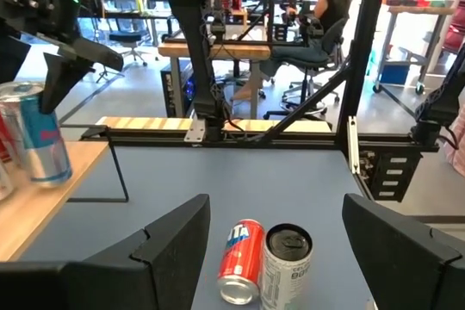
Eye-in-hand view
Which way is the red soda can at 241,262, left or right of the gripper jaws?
Left
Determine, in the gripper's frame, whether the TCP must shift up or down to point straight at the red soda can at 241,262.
Down
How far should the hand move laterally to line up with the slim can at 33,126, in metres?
Left 0.271 m
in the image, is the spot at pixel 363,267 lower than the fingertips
Yes
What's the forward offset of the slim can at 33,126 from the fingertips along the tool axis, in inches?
8.9 in
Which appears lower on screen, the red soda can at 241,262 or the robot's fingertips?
The red soda can at 241,262
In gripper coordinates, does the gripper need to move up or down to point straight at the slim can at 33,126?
Down
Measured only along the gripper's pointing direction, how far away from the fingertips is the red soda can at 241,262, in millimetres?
219 mm
